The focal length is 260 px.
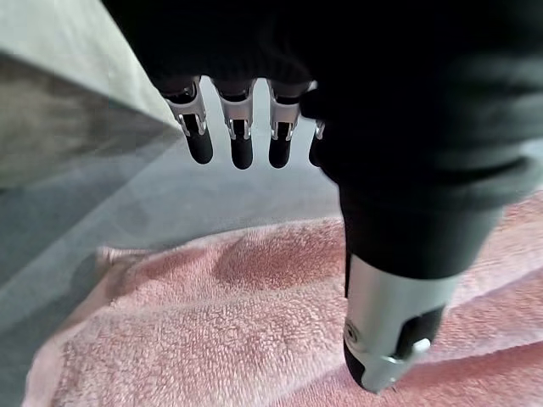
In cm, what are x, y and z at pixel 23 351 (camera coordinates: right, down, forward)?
(-23.6, 12.2, 24.4)

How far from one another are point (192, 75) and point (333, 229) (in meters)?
0.121

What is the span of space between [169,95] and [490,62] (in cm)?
10.7

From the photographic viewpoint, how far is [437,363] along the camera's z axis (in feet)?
0.519

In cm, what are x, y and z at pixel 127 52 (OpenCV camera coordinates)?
(-6.5, -7.4, 11.6)

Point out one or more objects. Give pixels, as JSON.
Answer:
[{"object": "towel", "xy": [213, 340]}]

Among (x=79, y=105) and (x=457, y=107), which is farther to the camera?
(x=79, y=105)

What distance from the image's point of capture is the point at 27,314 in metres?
0.238

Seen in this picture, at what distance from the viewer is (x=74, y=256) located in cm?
22.9

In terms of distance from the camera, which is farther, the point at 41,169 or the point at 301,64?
the point at 41,169

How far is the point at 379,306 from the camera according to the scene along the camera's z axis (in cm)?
8.3

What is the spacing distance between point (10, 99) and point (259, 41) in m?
0.076

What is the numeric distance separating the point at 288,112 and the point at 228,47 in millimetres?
74

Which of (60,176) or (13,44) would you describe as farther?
(60,176)

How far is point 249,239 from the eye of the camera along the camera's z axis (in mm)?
186

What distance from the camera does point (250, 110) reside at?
0.146 meters

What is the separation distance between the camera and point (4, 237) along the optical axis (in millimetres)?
228

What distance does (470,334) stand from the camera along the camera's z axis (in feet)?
0.493
